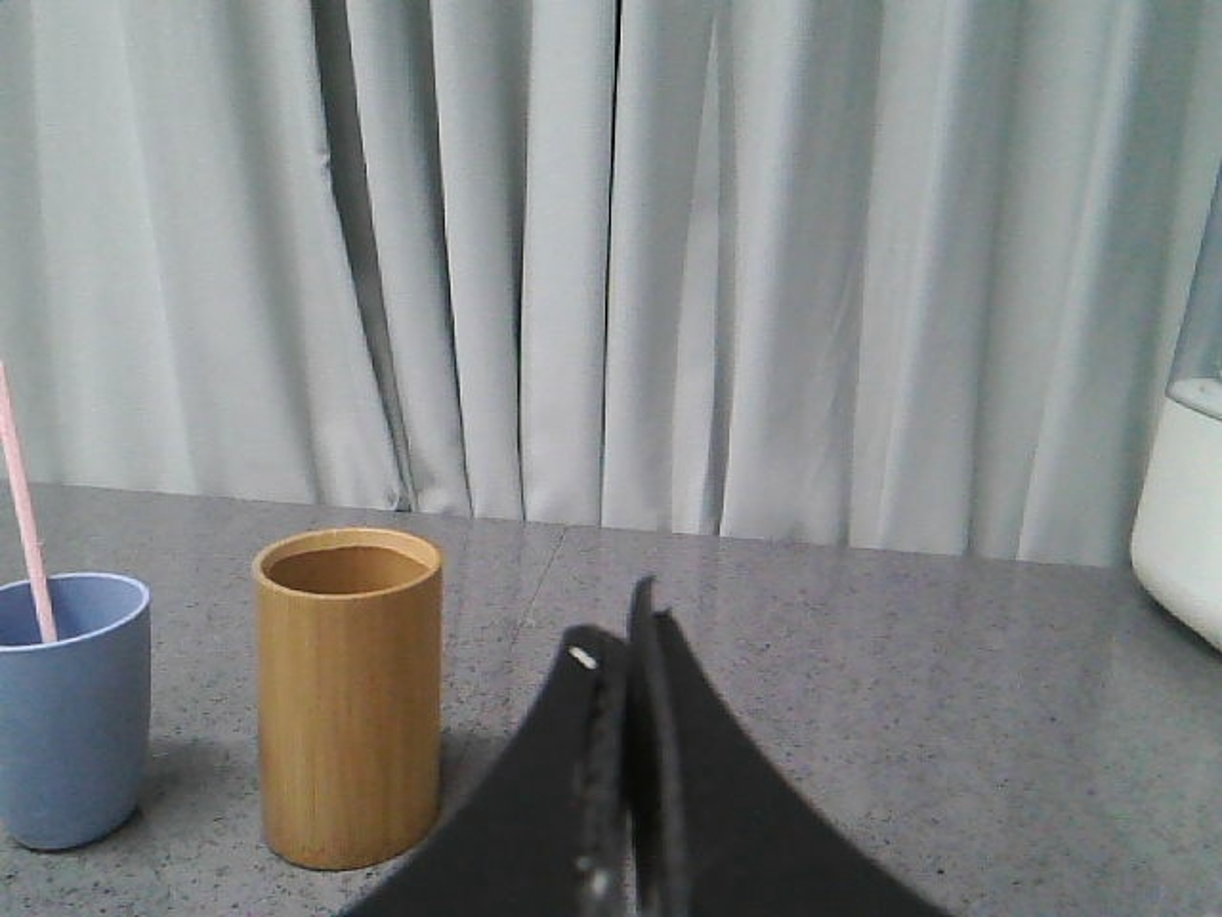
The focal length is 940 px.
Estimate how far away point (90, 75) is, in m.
0.816
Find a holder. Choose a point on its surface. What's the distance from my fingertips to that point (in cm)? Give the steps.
Where the fingertips would meet: pixel (629, 694), depth ≈ 11.7 cm
Holder: pixel (348, 694), depth ≈ 39.5 cm
Ahead = object depth − fingertip depth = 39.5 − 11.7 = 27.8 cm
Right of the fingertips ≈ -11.0 cm
Down from the fingertips ≈ 7.6 cm
Total distance = √(ahead² + right² + down²) = √(27.8² + (-11.0)² + 7.6²) = 30.8 cm
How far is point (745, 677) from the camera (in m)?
0.597
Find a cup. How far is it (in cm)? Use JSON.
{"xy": [67, 709], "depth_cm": 39.7}
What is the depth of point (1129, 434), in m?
0.785
